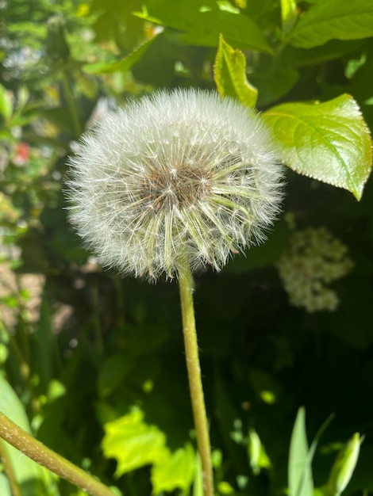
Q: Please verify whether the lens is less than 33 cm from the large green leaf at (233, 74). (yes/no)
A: Yes
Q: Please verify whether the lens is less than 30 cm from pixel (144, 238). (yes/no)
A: Yes
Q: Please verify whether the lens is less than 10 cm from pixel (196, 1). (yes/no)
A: No
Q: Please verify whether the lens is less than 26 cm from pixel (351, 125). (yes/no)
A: Yes
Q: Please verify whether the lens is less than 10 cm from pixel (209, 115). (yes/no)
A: No
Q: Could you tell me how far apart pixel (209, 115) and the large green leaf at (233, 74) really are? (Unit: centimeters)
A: About 1.4 cm
